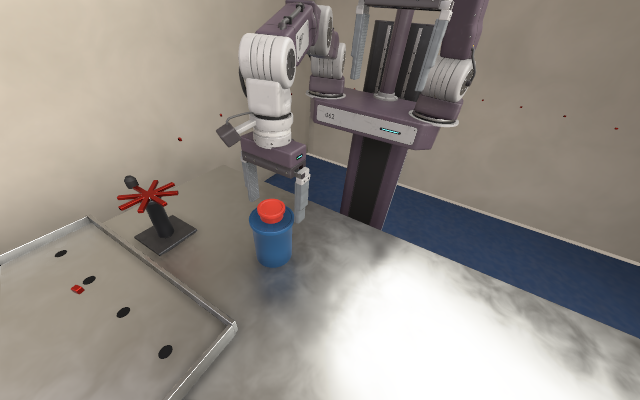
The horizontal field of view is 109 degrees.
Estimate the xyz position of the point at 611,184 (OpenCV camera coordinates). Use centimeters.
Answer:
(203.5, -10.8, 160.9)

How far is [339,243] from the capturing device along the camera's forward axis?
0.602 m

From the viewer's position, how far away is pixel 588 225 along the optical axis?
5.867 feet

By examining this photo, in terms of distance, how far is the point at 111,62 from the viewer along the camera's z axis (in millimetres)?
985

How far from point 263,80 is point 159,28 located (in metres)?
1.212

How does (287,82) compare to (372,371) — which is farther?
(372,371)

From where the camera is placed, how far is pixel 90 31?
0.900 meters

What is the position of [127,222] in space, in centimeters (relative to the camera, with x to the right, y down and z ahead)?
(-50.5, 5.9, 60.4)

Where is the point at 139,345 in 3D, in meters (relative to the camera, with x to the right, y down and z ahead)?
(-0.293, 0.236, 0.374)

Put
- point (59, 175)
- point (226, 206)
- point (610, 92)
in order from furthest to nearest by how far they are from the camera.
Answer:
point (610, 92), point (59, 175), point (226, 206)

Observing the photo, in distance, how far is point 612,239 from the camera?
5.767 feet

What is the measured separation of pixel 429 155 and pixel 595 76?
1.039 metres

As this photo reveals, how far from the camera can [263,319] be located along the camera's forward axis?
0.436 meters

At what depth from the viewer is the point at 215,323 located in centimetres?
40.9

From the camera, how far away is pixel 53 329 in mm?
383

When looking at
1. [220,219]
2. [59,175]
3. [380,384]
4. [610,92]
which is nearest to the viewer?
[380,384]

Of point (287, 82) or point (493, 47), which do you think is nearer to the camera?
point (287, 82)

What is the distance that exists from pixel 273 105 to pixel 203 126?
53.53 inches

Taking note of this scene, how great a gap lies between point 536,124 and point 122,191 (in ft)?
8.726

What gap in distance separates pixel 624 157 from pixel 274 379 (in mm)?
2436

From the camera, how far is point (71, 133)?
956 millimetres

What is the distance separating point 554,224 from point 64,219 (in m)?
3.199

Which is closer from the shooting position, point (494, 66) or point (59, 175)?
point (59, 175)
